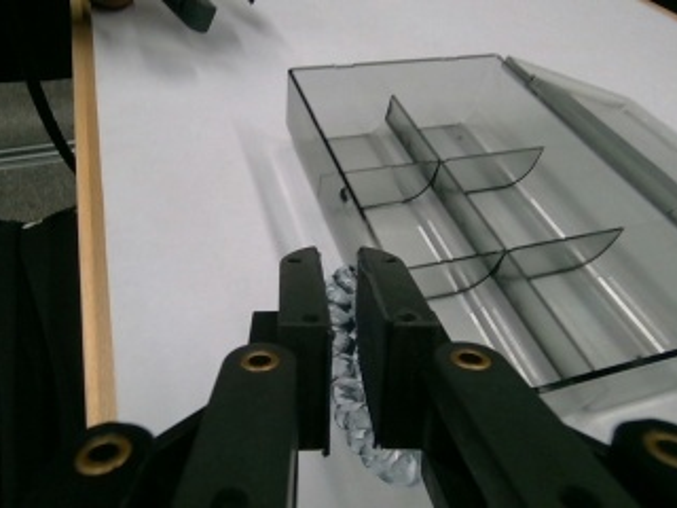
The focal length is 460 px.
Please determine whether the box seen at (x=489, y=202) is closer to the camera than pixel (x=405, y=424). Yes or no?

no

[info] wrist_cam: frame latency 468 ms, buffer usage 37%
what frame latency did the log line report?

the log line reported a frame latency of 468 ms.

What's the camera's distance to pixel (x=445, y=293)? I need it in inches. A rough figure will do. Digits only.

8

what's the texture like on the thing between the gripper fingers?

shiny, bumpy and coiled

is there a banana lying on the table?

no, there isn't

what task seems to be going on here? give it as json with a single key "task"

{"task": "holding a clear coiled item next to a clear divided box, maybe to put it inside"}

